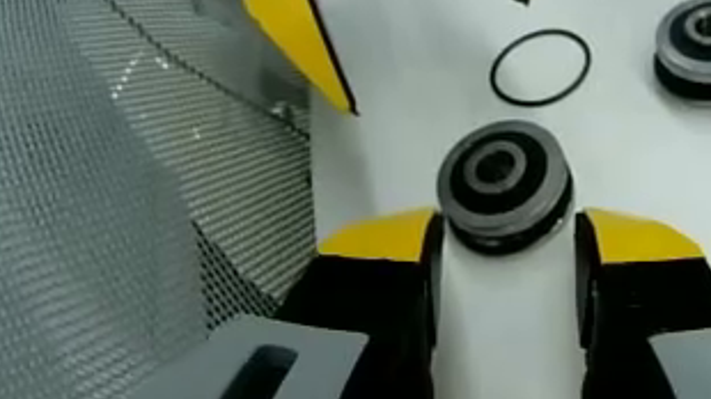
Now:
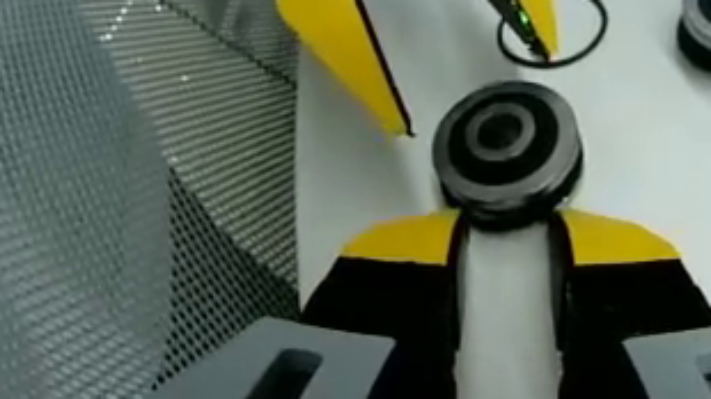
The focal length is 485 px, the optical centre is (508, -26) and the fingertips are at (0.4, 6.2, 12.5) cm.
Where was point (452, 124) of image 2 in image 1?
[453, 163]
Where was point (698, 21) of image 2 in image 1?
[670, 54]
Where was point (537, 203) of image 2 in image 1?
[533, 227]
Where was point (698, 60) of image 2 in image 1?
[674, 88]
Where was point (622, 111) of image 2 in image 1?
[607, 138]
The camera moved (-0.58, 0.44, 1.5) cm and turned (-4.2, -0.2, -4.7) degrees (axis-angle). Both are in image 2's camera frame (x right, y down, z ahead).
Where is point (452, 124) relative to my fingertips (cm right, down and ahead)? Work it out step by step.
In image 1: (453, 163)
Lens distortion: too large to triangulate
Depth by eye ≈ 13.5 cm
Right of the camera ≈ -1.6 cm
Down from the camera ≈ 4.4 cm
From the fingertips = (right, down, depth) − fingertips = (-1.6, 4.4, 13.5) − (0.4, 6.2, 12.5) = (-2.0, -1.8, 1.0) cm
Between the fingers? no
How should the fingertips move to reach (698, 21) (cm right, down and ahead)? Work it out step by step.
In image 1: (670, 54)
Lens distortion: too large to triangulate
Depth by eye ≈ 14.3 cm
Right of the camera ≈ 5.9 cm
Down from the camera ≈ 1.5 cm
From the fingertips = (right, down, depth) − fingertips = (5.9, 1.5, 14.3) − (0.4, 6.2, 12.5) = (5.5, -4.7, 1.8) cm
Between the fingers? no
